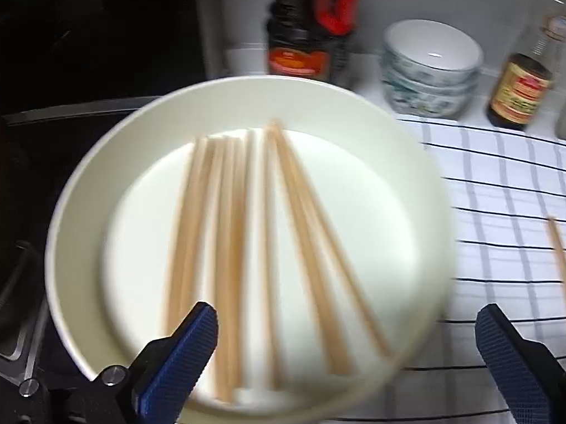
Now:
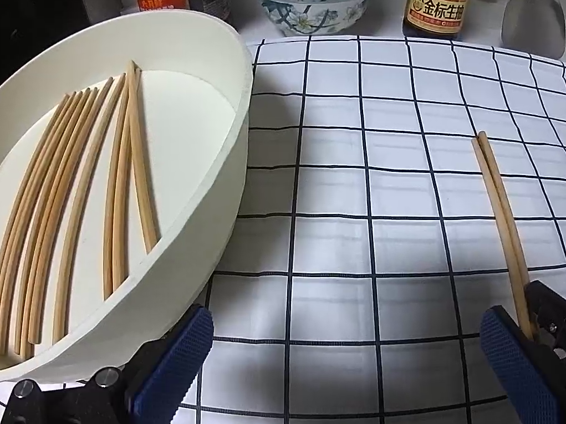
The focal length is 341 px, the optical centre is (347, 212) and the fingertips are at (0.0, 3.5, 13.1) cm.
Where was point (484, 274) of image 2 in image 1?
[555, 320]
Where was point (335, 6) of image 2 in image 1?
[452, 99]
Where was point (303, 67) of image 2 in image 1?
[425, 149]
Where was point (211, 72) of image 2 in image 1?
[365, 151]
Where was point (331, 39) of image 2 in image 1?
[441, 123]
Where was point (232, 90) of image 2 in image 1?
[391, 173]
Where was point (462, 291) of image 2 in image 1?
[543, 331]
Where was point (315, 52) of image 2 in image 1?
[433, 136]
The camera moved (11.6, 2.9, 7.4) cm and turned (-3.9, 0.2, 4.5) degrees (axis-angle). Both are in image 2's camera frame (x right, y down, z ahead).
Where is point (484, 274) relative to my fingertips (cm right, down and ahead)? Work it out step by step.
Match in image 1: (555, 320)
Lens distortion: too large to triangulate
Depth by eye ~ 19.7 cm
Right of the camera ~ 8.5 cm
Down from the camera ~ 3.8 cm
Offset = (right, down, depth) - fingertips = (8.5, 3.8, 19.7) - (0.0, 3.5, 13.1) = (8.5, 0.3, 6.6) cm
Between the fingers? no
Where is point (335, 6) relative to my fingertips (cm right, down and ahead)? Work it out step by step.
Match in image 1: (452, 99)
Lens distortion: too large to triangulate
Depth by eye ~ 27.2 cm
Right of the camera ~ -1.1 cm
Down from the camera ~ -18.9 cm
Offset = (right, down, depth) - fingertips = (-1.1, -18.9, 27.2) - (0.0, 3.5, 13.1) = (-1.1, -22.4, 14.1) cm
Between the fingers? no
